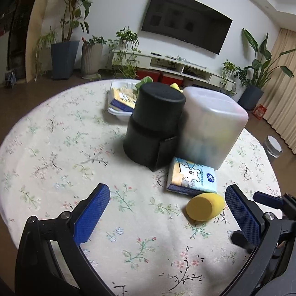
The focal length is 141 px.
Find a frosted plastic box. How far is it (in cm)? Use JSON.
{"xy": [211, 126], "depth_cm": 18.7}
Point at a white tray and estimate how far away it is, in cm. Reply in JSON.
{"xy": [118, 113], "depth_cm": 25.7}
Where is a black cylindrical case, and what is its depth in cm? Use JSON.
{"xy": [154, 125], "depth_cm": 18.7}
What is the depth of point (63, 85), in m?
1.248
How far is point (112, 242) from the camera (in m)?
0.123
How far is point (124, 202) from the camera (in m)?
0.167
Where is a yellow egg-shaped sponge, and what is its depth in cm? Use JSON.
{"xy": [204, 206], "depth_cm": 16.2}
